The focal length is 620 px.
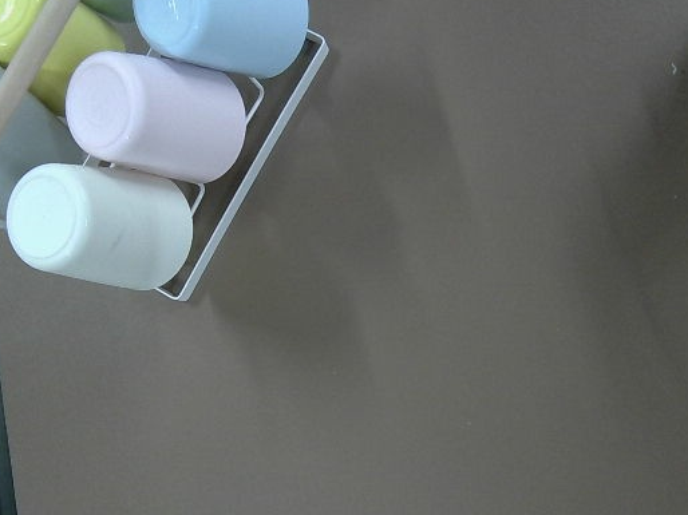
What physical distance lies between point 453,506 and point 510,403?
79 millimetres

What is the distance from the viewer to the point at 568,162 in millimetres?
434

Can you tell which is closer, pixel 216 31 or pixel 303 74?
pixel 216 31

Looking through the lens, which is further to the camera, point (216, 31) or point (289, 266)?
point (289, 266)

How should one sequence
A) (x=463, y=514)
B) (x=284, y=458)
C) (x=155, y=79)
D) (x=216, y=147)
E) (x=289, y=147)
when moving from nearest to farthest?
(x=155, y=79)
(x=216, y=147)
(x=463, y=514)
(x=284, y=458)
(x=289, y=147)

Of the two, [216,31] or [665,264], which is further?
[665,264]

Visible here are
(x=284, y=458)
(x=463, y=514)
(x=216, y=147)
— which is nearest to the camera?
(x=216, y=147)

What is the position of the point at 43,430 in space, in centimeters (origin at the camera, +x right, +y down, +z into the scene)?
(-23.3, 13.4, 47.7)

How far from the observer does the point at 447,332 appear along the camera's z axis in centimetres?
43.0

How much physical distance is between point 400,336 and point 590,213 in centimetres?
15.4

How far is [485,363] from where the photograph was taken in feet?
1.381

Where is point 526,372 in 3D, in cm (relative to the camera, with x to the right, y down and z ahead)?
(12.2, 7.7, 41.4)

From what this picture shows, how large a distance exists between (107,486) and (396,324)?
0.815ft

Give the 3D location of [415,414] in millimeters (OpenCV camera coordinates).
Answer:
(49, 108, 424)

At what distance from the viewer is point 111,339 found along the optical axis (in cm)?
48.0

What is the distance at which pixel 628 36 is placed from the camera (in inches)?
17.35

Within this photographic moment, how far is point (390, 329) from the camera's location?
43.8 cm

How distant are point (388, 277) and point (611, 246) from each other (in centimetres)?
15.1

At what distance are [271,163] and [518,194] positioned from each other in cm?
18.5

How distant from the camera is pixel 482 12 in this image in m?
0.466

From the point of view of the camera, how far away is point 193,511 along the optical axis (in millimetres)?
443

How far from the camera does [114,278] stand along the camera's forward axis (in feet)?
1.175

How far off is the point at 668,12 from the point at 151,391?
0.460 m
